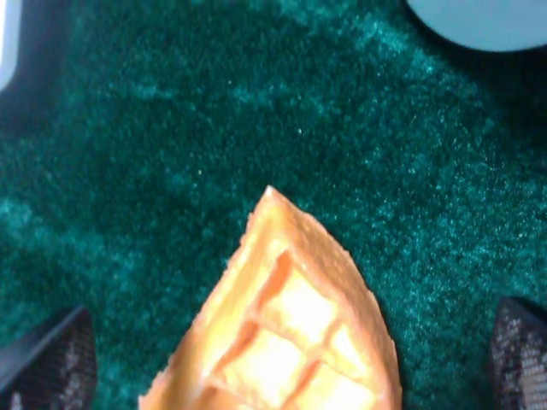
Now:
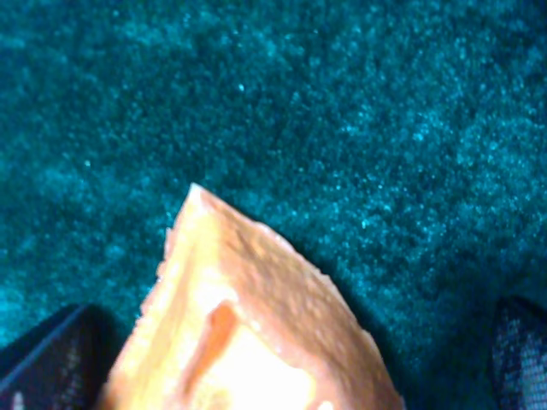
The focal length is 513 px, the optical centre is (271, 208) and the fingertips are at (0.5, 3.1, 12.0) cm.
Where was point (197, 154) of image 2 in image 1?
[268, 171]
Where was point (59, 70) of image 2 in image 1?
[190, 114]
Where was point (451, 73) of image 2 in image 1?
[434, 131]
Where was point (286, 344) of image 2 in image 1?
[321, 280]
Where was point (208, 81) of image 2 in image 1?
[279, 126]
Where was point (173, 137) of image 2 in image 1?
[254, 159]
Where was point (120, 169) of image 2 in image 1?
[219, 178]
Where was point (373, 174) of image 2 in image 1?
[381, 193]
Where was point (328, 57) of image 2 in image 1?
[356, 116]
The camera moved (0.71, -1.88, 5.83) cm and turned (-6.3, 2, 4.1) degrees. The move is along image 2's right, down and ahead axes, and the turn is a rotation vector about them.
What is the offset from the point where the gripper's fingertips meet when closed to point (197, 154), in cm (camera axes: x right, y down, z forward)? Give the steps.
Same point in image 1: (268, 171)
Lens distortion: small
Without the rotation = (268, 171) rotated by (6.3, -2, -4.1) degrees = (245, 115)
Parallax in x = 245 - 197 = 48 px
Pixels from centre = 245 - 271 = -26 px
Depth = (focal length · move right - pixels from centre · move ahead) / parallax = (513 · 0.71 - (-26) · 5.83) / 48 = (364.23 - (-151.58)) / 48 = 515.81 / 48 = 10.7 cm
Right of the camera = (x - centre x) · depth / focal length = (197 - 271) · 10.7 / 513 = -1.5 cm
Down from the camera = (y - centre y) · depth / focal length = (154 - 208) · 10.7 / 513 = -1.1 cm
From the fingertips = (right, down, depth) - fingertips = (-1.5, -1.1, 10.7) - (0.5, 3.1, 12.0) = (-2.0, -4.2, -1.3) cm
Between the fingers? no
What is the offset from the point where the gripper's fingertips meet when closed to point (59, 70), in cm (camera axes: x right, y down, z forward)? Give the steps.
Same point in image 1: (190, 114)
Lens distortion: small
Without the rotation = (190, 114) rotated by (6.3, -2, -4.1) degrees = (160, 60)
Parallax in x = 160 - 59 = 101 px
Pixels from centre = 160 - 271 = -111 px
Depth = (focal length · move right - pixels from centre · move ahead) / parallax = (513 · 0.71 - (-111) · 5.83) / 101 = (364.23 - (-647.13)) / 101 = 1011.36 / 101 = 10.0 cm
Right of the camera = (x - centre x) · depth / focal length = (59 - 271) · 10.0 / 513 = -4.1 cm
Down from the camera = (y - centre y) · depth / focal length = (70 - 208) · 10.0 / 513 = -2.7 cm
From the fingertips = (right, down, depth) - fingertips = (-4.1, -2.7, 10.0) - (0.5, 3.1, 12.0) = (-4.6, -5.8, -2.0) cm
Between the fingers? no
